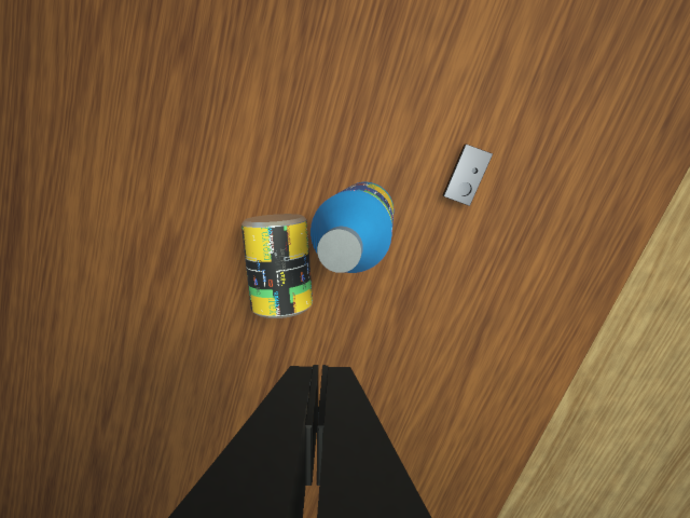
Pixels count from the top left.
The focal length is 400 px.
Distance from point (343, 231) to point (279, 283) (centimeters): 19 centimetres
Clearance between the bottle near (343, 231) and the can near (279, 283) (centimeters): 3 centimetres
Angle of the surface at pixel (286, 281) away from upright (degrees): 61°
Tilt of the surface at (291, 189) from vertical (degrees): 90°
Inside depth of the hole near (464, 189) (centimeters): 1 centimetre
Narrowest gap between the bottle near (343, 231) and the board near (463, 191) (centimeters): 6 centimetres
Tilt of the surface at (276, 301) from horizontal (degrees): 9°
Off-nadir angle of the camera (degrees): 16°
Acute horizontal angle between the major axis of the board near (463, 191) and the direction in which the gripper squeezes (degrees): 72°
